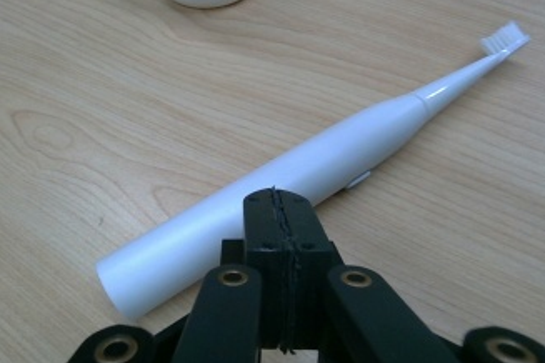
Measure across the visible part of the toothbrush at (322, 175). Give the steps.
True size: about 2.5 cm
Edges: (303, 143), (334, 194)
Size in the image = sqrt((334 - 303)^2 + (194 - 143)^2) = 60 px
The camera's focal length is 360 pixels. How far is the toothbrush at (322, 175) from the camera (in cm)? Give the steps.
Distance = focal length * true size / size in the image = 360 * 2.5 / 60 = 15.0 cm
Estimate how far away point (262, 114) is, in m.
0.184
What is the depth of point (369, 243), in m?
0.146
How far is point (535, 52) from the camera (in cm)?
19.5
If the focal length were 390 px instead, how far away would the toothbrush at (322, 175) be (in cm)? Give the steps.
Distance = focal length * true size / size in the image = 390 * 2.5 / 60 = 16.2 cm
